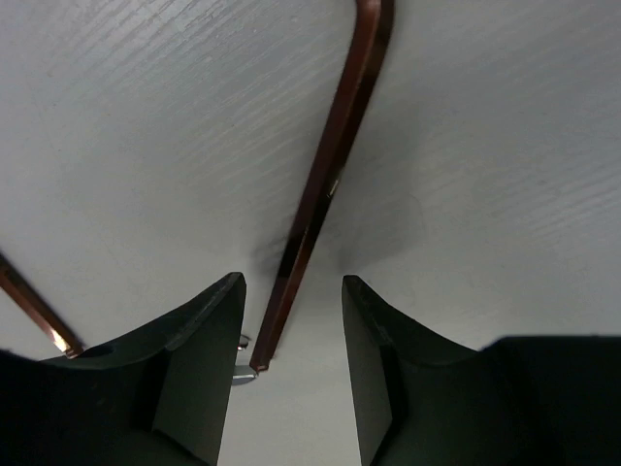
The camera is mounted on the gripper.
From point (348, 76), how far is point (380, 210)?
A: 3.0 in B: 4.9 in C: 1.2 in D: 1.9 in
D
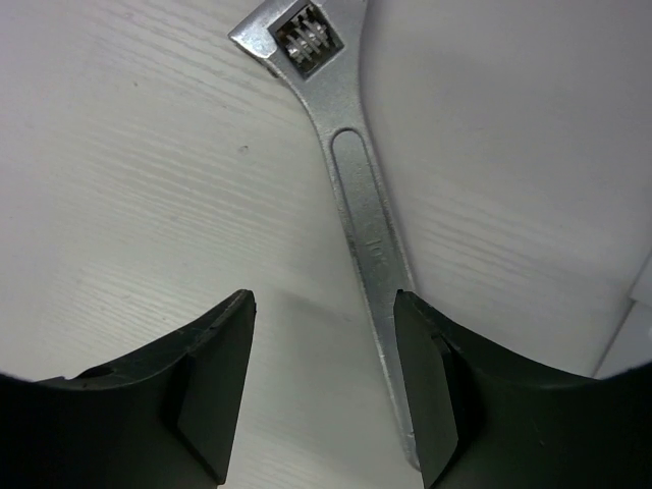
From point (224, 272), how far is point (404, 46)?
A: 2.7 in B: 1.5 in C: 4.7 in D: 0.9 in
C
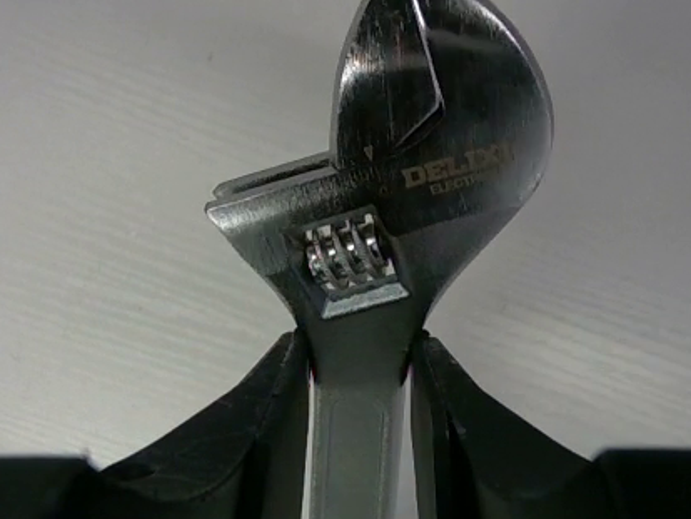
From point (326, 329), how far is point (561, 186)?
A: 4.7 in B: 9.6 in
A
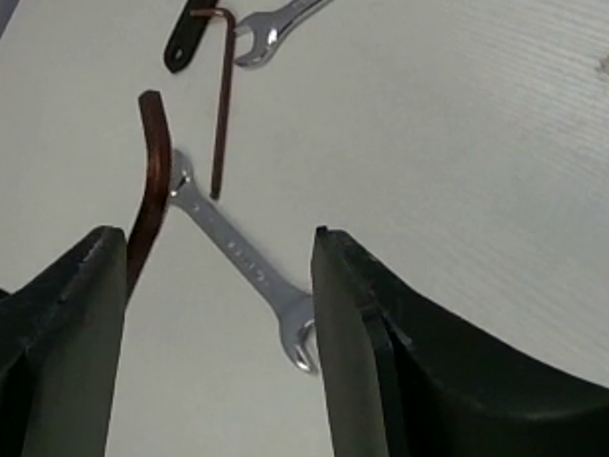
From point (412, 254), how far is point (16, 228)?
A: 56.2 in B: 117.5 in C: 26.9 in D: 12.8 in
D
